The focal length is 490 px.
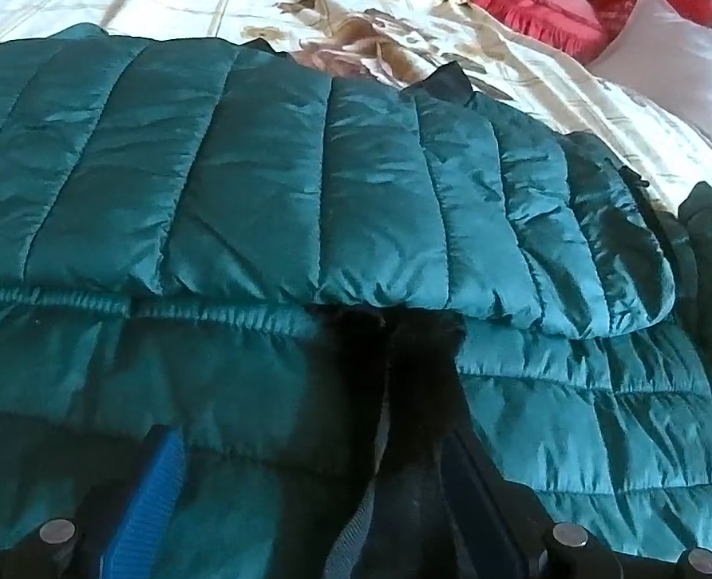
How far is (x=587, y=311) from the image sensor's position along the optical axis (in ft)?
0.68

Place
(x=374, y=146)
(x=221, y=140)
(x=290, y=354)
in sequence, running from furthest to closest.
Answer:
(x=374, y=146)
(x=221, y=140)
(x=290, y=354)

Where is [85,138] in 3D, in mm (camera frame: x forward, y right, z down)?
(170, -107, -63)

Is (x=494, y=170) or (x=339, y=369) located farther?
(x=494, y=170)

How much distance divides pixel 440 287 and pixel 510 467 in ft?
0.22

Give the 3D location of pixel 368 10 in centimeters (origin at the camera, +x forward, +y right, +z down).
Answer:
(52.0, 2.1, -33.2)

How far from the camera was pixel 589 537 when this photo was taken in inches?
2.83

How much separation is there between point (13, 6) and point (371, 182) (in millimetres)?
500

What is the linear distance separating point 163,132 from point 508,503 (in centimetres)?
17.6

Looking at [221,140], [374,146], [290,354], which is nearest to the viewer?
[290,354]

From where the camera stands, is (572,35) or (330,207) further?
(572,35)

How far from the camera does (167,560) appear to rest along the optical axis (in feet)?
0.34

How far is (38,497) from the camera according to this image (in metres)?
0.10

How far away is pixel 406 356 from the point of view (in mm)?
171

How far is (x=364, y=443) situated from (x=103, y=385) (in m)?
0.08

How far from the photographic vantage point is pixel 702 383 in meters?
0.22

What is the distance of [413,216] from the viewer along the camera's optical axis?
18.5 centimetres

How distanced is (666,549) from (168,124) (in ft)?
0.86

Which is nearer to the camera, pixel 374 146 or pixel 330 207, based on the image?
pixel 330 207

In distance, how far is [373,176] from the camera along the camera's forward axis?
0.19 m

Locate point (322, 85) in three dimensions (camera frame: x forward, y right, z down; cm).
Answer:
(22.9, -1.5, -10.2)

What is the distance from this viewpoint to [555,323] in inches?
7.89

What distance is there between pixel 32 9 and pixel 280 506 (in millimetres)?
539
